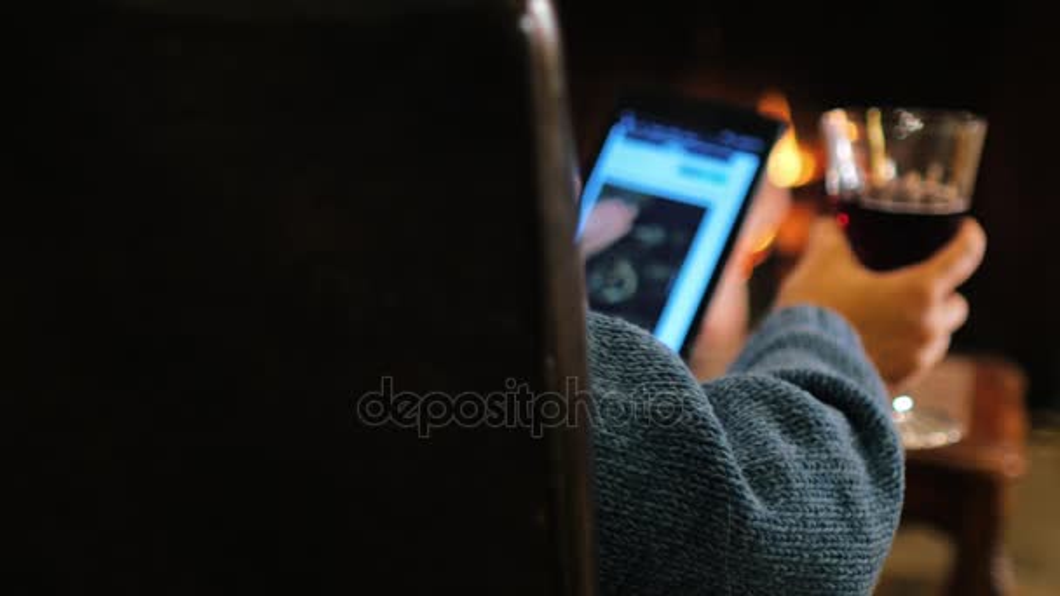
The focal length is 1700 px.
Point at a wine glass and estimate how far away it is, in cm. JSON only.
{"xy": [902, 206], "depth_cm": 85.9}
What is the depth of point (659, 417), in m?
0.597
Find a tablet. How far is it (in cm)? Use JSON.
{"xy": [668, 209], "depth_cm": 86.8}
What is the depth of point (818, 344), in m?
0.695
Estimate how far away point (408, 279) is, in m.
0.507
